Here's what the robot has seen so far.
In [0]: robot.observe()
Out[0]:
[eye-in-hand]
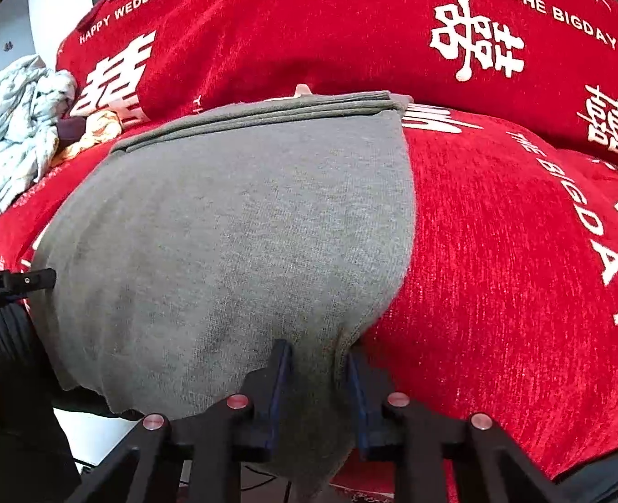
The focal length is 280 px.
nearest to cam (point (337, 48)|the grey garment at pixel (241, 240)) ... grey garment at pixel (241, 240)
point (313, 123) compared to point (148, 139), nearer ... point (313, 123)
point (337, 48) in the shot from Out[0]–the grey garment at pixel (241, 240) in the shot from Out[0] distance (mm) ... 440
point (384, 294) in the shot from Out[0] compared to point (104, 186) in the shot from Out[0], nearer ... point (384, 294) in the shot from Out[0]
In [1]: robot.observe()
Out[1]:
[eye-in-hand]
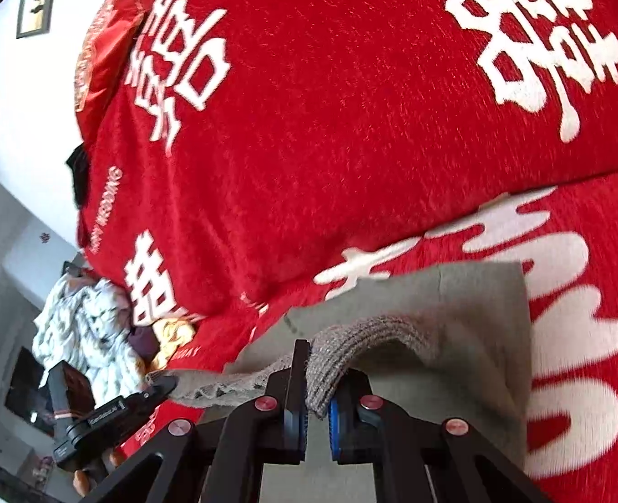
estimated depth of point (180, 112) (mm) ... 328
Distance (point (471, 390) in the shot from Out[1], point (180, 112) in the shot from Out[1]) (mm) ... 438
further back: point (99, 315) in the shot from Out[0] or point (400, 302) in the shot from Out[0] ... point (99, 315) in the shot from Out[0]
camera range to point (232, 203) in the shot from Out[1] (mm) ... 366
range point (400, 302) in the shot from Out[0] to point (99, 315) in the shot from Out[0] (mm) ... 186
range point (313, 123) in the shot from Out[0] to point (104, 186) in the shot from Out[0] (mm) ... 244
